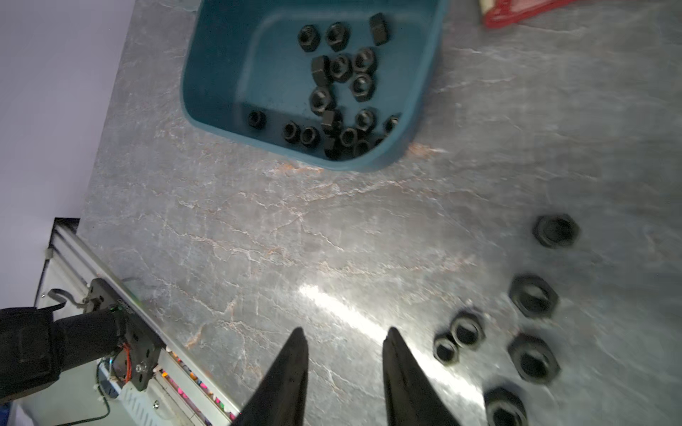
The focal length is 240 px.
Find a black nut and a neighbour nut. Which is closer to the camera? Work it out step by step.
Black nut: pixel (534, 360), depth ~ 15.5 cm
Neighbour nut: pixel (361, 83), depth ~ 22.5 cm
Comparison: 15.5 < 22.5
Answer: black nut
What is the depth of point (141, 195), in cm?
36.8
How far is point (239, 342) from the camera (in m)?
0.266
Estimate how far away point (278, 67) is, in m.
0.270
